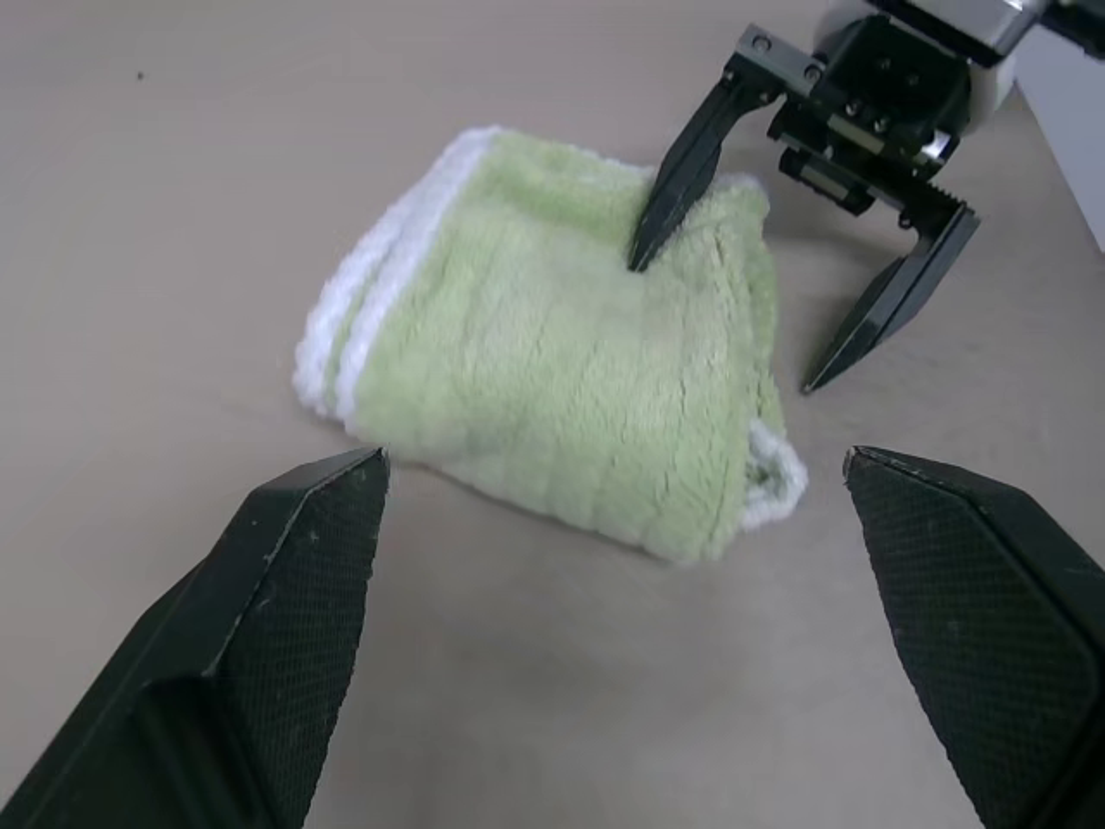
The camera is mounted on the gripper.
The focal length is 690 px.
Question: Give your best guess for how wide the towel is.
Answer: around 5.3 in

